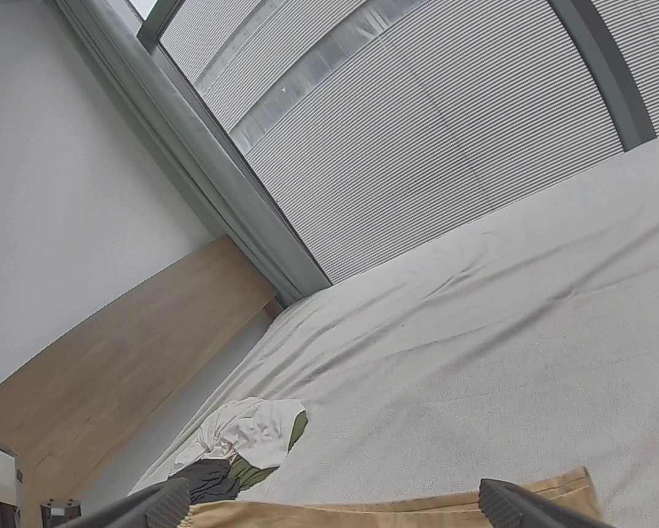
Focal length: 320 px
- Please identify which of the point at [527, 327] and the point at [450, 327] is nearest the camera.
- the point at [527, 327]
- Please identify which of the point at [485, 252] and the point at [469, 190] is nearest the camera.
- the point at [485, 252]
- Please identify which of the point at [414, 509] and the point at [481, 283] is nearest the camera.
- the point at [414, 509]
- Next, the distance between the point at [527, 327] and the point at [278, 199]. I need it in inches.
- about 50.4 inches
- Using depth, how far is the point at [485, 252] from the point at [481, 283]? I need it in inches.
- about 6.5 inches
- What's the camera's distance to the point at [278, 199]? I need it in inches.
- about 59.0 inches
